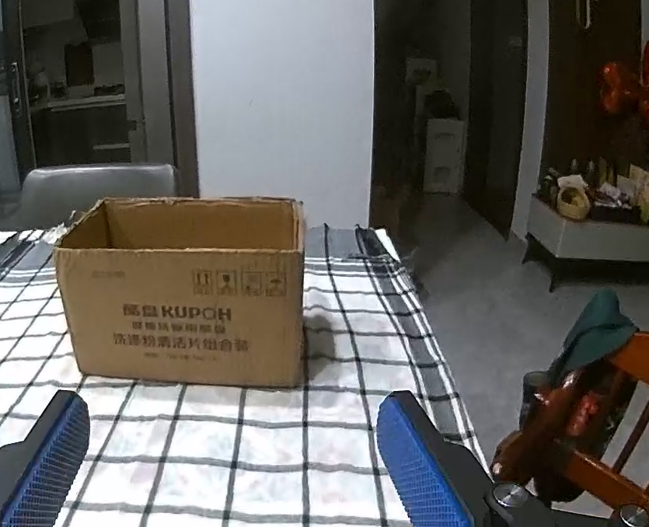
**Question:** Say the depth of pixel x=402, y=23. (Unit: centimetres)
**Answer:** 350.3 centimetres or so.

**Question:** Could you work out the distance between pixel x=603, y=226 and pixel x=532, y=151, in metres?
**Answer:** 0.639 metres or so.

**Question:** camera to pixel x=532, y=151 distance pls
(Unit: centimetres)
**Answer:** Roughly 254.9 centimetres from the viewpoint.

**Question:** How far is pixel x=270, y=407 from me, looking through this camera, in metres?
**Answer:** Depth: 0.441 metres.

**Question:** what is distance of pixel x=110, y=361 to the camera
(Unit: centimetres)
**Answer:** The depth is 44.5 centimetres.

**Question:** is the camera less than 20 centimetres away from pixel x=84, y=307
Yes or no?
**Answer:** No

